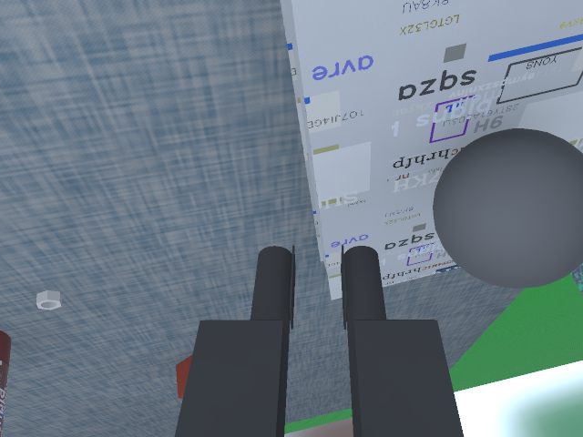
- the book near [465, 88] depth value: 0.139 m
- larger camera distance the nut near [48, 299] or the ball near [519, 208]: the nut
- camera range to the spot at [379, 115]: 0.141 m
- closest between the spot at [189, 191] and the spot at [477, 309]: the spot at [189, 191]
- dist the spot at [189, 191] to the book near [465, 88]: 0.108 m
- nearer the camera, the spot at [289, 163] or the spot at [13, 157]: the spot at [13, 157]
- real distance the ball near [519, 208] to the nut near [48, 299]: 0.202 m
